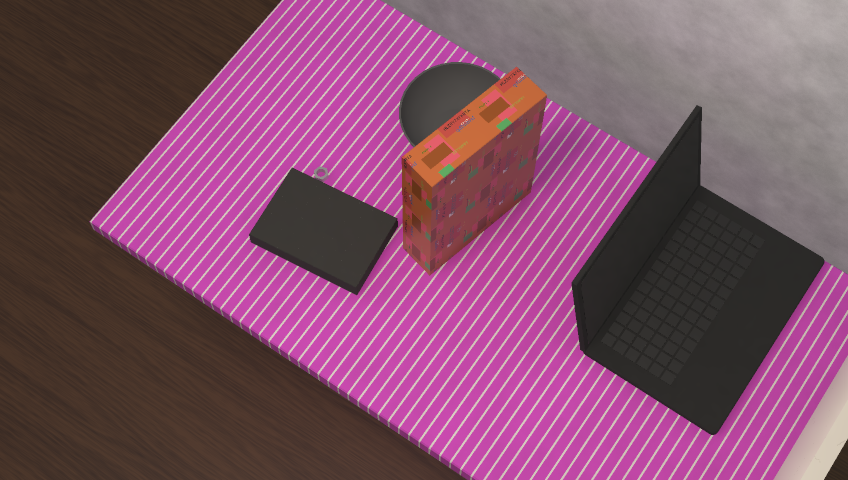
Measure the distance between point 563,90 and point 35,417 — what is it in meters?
1.146

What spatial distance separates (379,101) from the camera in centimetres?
213.2

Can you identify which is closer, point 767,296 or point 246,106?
point 767,296

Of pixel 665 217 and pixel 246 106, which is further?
pixel 246 106

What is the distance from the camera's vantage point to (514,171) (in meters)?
1.946

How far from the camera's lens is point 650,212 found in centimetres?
192.0

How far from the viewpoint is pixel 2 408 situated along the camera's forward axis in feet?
8.712

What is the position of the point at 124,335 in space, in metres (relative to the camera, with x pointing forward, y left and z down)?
(2.717, 0.569, 0.181)

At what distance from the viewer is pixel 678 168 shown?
6.355 feet

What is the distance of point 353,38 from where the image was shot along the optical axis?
2.177 meters

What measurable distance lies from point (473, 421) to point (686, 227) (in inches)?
16.45

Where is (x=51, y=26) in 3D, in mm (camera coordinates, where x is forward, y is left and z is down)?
(3001, 782, -448)

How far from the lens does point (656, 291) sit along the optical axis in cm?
199.4

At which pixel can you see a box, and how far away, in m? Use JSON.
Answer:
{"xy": [471, 170], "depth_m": 1.819}

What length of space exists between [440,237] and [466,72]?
1.008 ft

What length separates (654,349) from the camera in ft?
6.425

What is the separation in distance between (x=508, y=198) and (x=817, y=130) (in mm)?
451

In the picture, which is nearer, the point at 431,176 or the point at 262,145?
the point at 431,176
